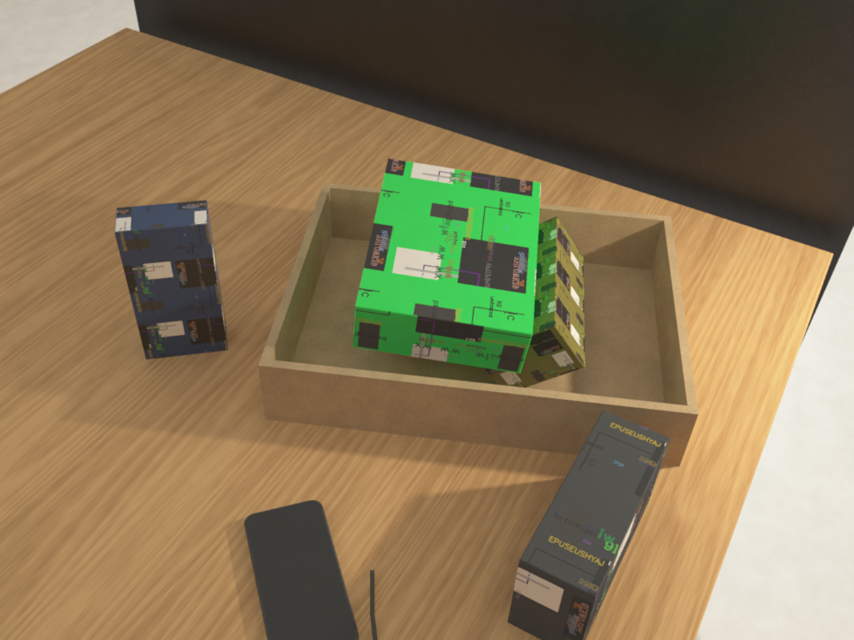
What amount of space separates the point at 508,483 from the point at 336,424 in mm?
174

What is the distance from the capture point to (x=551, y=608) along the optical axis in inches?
27.08

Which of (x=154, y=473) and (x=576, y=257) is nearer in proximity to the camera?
(x=154, y=473)

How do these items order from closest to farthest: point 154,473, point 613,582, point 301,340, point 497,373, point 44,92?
1. point 613,582
2. point 154,473
3. point 497,373
4. point 301,340
5. point 44,92

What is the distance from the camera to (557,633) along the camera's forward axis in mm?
704

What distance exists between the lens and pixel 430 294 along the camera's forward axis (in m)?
0.839

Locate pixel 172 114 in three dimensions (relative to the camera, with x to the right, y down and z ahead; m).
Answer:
(-0.364, -0.295, 1.294)

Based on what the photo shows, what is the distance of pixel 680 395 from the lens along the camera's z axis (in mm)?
845

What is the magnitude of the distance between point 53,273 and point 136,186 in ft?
0.603

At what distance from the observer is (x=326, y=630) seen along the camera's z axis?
714 mm

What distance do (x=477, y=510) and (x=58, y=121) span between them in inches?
33.58

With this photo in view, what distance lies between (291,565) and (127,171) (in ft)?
2.129

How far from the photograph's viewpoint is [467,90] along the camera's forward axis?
127.9 centimetres

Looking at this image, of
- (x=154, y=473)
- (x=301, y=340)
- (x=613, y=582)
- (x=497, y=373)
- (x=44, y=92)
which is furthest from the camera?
(x=44, y=92)

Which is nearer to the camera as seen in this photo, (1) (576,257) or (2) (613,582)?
(2) (613,582)

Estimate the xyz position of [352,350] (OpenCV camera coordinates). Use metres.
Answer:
(-0.078, 0.033, 0.951)

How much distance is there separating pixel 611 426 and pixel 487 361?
0.473ft

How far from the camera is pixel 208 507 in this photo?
2.639 feet

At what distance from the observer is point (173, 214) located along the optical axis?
2.773 feet

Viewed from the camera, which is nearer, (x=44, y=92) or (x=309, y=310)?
(x=309, y=310)

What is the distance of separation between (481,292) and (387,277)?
0.089 meters

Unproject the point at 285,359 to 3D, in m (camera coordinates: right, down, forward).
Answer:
(-0.141, 0.039, 0.901)

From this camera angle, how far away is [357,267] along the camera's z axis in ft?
3.452
